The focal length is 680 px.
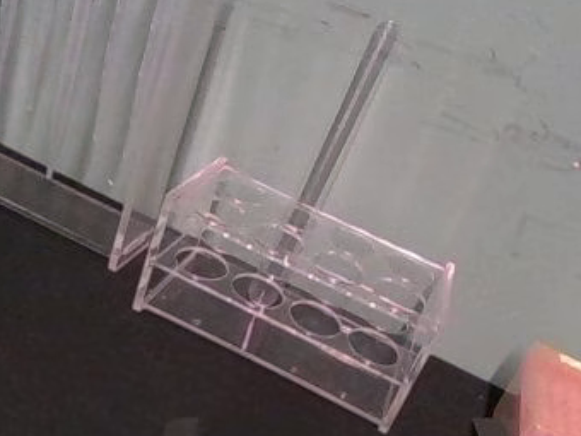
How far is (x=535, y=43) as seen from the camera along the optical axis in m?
0.350

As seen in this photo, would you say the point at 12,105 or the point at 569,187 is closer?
the point at 569,187

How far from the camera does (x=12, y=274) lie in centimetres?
36.1

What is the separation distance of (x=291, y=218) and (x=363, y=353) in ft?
0.307

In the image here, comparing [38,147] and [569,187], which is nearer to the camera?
[569,187]

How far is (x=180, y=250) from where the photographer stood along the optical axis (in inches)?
15.88

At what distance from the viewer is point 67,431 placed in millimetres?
289

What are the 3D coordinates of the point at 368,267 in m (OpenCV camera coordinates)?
(0.049, 0.031, 0.418)

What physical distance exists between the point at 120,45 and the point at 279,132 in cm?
11.2

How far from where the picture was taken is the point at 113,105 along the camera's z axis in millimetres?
435

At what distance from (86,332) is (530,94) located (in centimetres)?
26.5

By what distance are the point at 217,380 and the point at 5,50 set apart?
10.28 inches

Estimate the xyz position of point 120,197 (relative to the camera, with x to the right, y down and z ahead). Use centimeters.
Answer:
(-11.5, -1.4, 45.9)

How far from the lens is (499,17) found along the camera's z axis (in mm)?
351

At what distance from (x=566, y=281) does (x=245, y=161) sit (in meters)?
0.207

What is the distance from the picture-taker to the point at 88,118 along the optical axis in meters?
0.445

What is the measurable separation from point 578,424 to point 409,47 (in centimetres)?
21.6

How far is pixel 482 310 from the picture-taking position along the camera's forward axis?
41.3 centimetres

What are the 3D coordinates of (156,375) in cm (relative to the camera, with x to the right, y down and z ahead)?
(-6.6, 7.8, 33.4)

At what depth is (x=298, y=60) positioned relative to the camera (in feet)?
1.293
